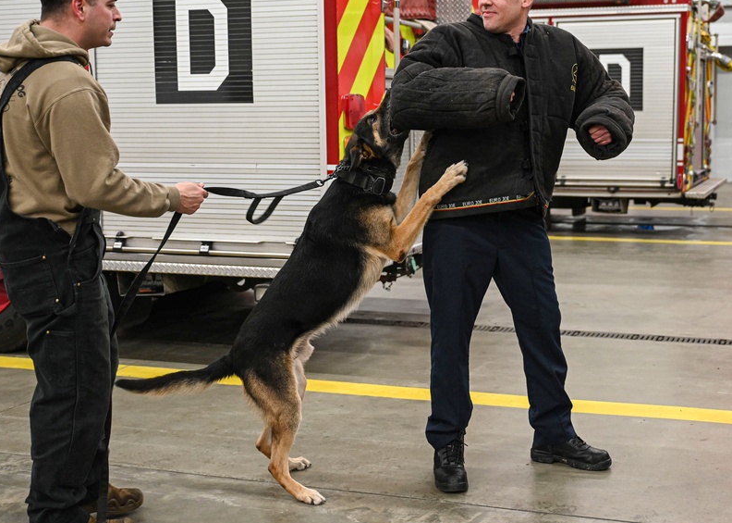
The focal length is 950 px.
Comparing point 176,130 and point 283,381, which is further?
point 176,130

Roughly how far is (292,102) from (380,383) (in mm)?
1669

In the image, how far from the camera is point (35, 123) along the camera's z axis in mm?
2974

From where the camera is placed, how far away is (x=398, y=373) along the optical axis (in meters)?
5.50

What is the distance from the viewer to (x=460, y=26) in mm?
3831

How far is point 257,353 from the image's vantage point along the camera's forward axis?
12.0 ft

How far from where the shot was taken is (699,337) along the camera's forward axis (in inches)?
246

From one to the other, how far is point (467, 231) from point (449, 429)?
800mm

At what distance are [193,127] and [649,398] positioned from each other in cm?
299

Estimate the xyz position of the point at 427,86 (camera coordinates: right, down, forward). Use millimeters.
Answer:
(233, -661, 3562)

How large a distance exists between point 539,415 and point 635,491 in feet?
1.65

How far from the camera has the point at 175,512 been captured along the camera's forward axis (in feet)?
11.9

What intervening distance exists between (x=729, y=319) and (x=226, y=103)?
3882 mm

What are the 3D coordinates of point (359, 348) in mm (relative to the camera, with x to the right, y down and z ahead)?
(-38, 561, 6132)

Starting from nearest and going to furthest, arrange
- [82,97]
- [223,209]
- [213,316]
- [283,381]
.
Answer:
[82,97]
[283,381]
[223,209]
[213,316]

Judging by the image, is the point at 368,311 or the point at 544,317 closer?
the point at 544,317

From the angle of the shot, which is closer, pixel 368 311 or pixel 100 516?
pixel 100 516

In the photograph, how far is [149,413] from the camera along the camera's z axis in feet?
15.8

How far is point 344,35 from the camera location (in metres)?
5.29

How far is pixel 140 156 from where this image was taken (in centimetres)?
575

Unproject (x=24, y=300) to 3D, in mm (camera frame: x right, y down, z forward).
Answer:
(-1105, 125, 3106)

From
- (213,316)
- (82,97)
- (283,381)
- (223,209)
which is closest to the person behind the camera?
(82,97)

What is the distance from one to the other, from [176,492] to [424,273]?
135 centimetres
